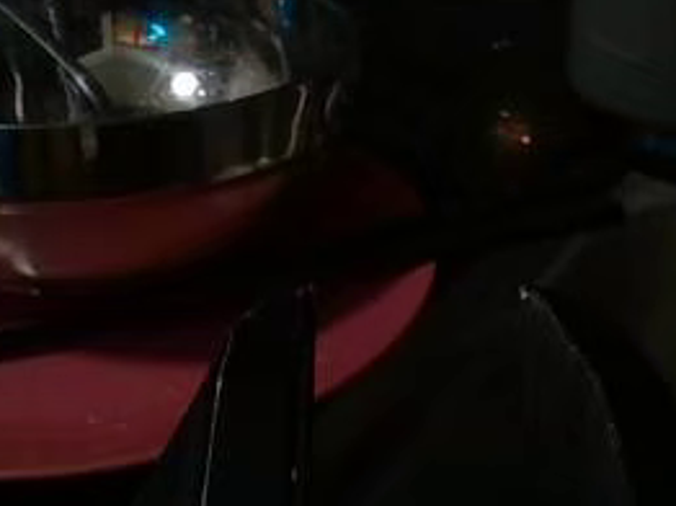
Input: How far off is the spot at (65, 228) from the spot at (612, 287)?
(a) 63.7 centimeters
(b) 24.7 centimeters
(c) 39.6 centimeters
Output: b
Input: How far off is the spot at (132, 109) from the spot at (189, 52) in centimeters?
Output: 2.8 centimeters.
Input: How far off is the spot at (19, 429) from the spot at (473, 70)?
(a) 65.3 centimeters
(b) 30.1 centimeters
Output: b
